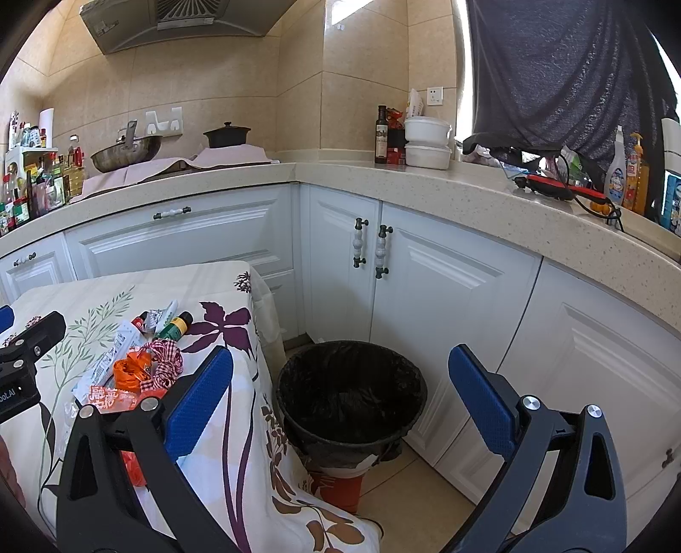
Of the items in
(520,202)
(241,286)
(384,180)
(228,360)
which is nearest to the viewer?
(228,360)

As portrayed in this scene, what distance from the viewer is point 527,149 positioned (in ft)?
2.12

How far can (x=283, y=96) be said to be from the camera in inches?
41.30

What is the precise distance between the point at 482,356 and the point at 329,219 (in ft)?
1.71

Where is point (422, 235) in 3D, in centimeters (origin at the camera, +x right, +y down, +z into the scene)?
(14.8, -7.1, 46.2)

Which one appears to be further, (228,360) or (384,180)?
(384,180)

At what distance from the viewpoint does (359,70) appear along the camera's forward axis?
81.1 centimetres

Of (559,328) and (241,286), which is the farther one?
(241,286)

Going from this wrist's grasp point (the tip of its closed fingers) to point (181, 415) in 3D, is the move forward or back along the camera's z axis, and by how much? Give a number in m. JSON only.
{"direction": "back", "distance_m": 0.062}

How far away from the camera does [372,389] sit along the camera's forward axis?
56.1 cm

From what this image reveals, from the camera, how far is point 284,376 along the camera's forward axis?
45.7 centimetres

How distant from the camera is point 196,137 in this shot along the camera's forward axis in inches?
39.19

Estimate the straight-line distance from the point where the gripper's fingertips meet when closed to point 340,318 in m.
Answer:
0.68

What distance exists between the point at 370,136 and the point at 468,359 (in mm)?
1059

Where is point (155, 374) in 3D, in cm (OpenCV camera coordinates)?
(-18.7, 10.1, 20.2)

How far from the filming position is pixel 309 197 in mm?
794

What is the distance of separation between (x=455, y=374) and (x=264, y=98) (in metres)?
1.44

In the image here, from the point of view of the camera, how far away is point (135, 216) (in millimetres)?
568

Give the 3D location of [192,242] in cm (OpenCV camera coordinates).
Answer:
(-45.4, -9.7, 70.4)

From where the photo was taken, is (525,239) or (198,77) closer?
(525,239)

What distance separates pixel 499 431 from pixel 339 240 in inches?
25.86

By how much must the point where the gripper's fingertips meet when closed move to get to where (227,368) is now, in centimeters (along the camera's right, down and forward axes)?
(-5.5, 0.8, -1.9)

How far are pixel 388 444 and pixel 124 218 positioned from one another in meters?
0.84

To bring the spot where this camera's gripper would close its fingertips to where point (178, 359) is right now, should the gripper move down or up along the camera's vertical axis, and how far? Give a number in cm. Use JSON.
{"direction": "down", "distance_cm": 5.6}

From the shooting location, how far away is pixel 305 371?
1.717ft

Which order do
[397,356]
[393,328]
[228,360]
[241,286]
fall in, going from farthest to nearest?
[393,328] → [397,356] → [241,286] → [228,360]

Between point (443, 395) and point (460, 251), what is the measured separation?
0.31m
